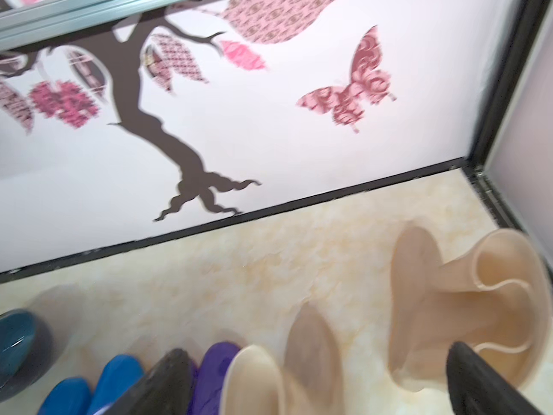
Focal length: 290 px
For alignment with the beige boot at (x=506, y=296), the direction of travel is right.
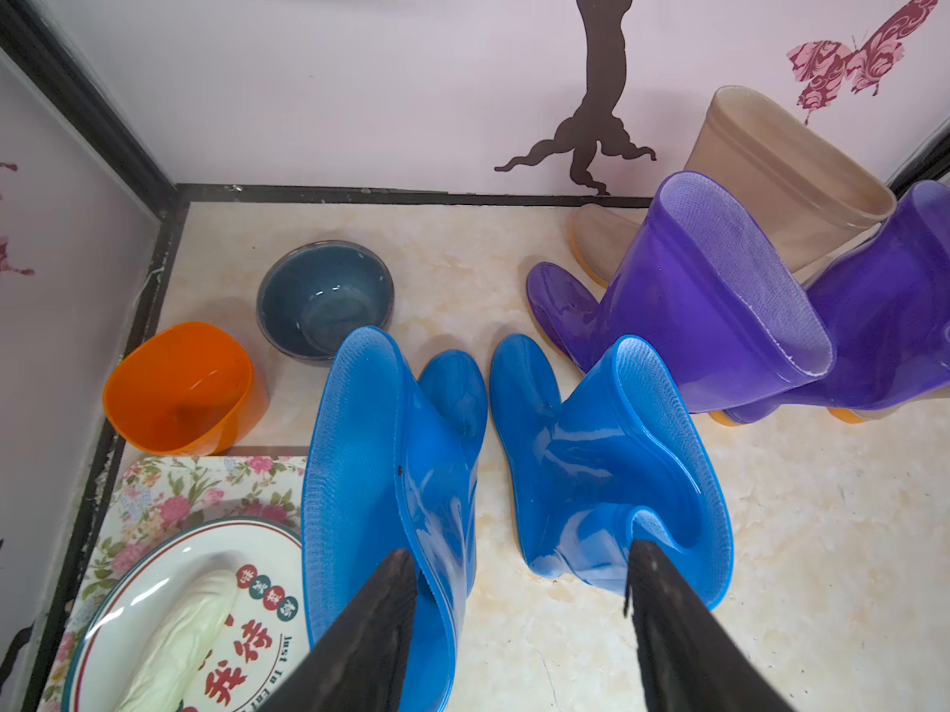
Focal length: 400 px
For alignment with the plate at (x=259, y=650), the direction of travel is left.
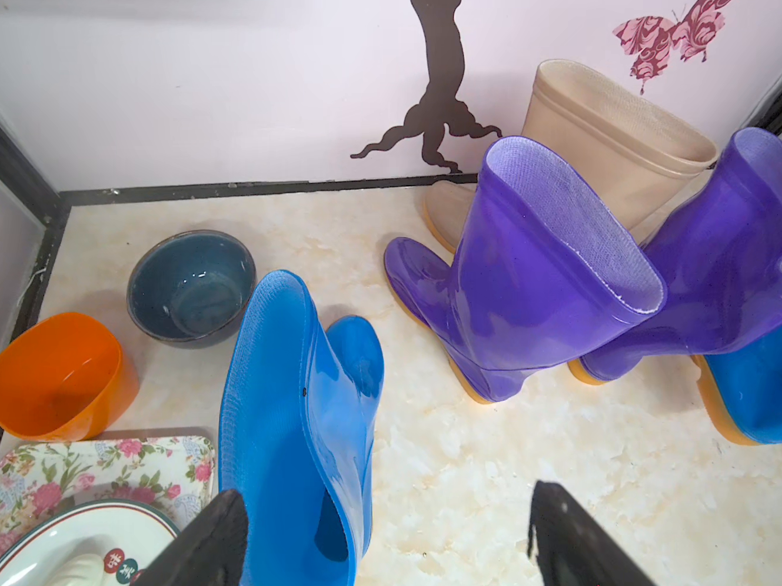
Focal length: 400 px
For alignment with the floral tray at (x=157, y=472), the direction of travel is left.
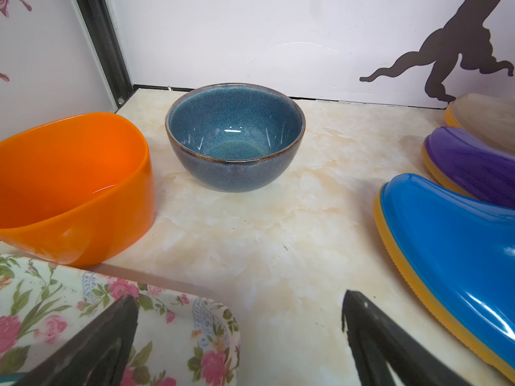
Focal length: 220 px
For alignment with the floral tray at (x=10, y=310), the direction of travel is left.
